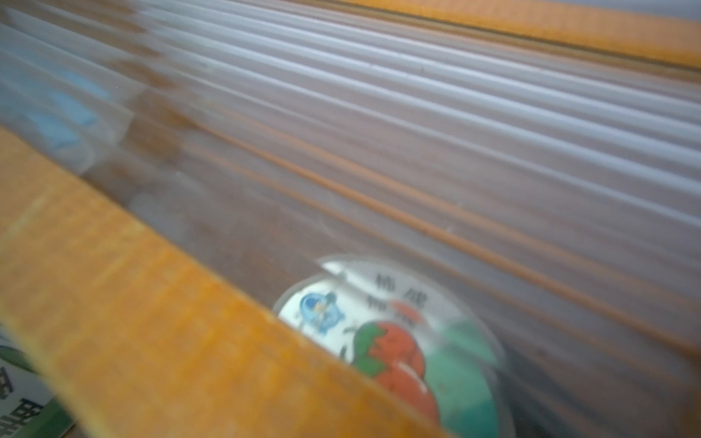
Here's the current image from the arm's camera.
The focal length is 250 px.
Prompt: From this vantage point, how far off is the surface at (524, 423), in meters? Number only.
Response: 0.061

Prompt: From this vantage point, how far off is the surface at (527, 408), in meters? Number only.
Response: 0.061

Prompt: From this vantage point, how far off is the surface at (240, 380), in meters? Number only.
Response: 0.089

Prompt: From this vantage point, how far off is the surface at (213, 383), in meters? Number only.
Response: 0.168

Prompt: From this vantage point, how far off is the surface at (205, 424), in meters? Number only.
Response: 0.072

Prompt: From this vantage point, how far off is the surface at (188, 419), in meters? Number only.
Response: 0.067

